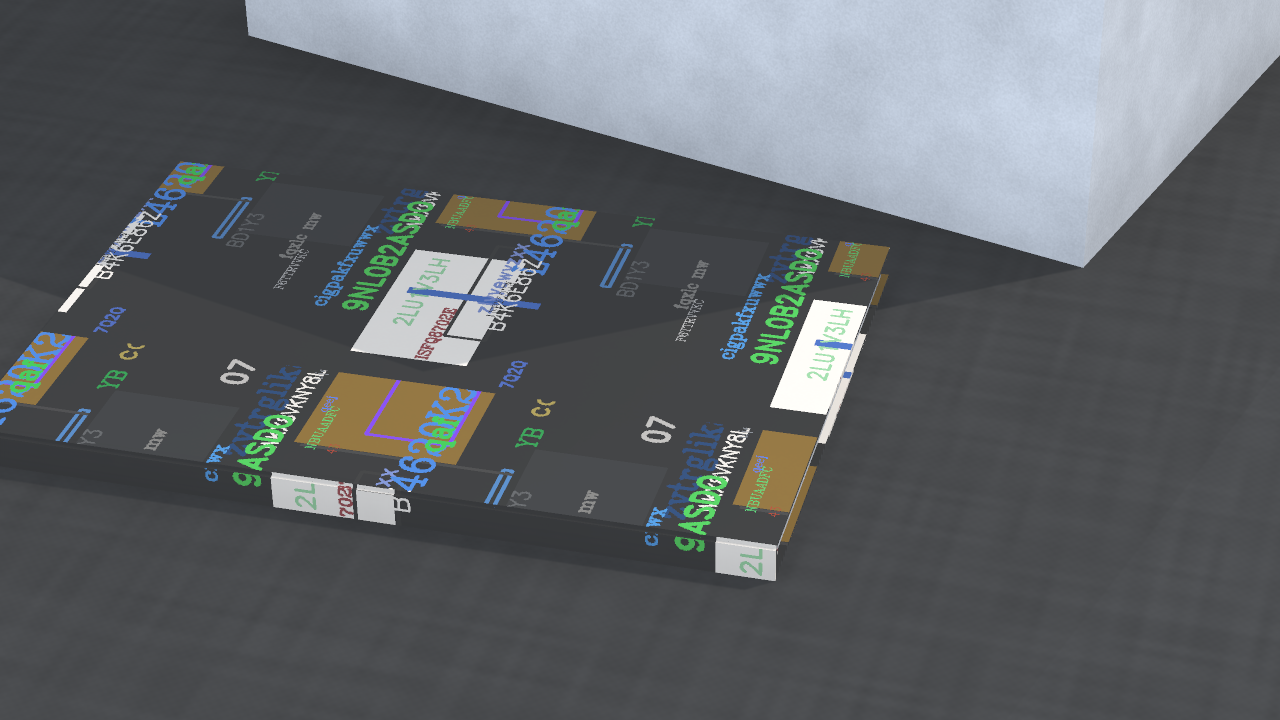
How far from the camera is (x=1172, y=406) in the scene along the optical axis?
0.772 m

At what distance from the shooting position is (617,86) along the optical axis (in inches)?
35.13

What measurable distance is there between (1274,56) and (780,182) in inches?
7.06

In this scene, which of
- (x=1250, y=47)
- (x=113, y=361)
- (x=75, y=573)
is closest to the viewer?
(x=75, y=573)

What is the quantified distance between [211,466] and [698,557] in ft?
0.418

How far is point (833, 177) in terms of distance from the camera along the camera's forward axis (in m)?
0.865

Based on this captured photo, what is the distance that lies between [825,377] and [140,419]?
0.179 meters

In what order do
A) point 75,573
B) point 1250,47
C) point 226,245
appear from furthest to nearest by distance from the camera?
point 1250,47 > point 226,245 > point 75,573

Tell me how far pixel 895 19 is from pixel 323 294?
179 mm

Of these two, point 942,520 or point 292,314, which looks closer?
point 942,520

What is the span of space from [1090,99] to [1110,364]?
0.245 ft

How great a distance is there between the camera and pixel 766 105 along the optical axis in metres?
0.865

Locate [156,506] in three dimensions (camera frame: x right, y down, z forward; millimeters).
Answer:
(-123, 37, 740)

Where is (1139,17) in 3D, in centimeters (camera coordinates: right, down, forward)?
(14.0, -9.6, 81.6)

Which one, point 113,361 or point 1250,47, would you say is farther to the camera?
point 1250,47

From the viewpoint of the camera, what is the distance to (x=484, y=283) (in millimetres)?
810

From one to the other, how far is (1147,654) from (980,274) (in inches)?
6.89

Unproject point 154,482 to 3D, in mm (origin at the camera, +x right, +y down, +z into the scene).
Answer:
(-124, 31, 745)

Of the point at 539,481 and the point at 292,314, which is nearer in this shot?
the point at 539,481

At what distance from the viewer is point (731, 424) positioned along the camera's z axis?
749mm

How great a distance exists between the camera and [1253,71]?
924 millimetres

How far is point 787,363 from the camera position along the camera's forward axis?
774 mm

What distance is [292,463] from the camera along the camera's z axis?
73.7 centimetres
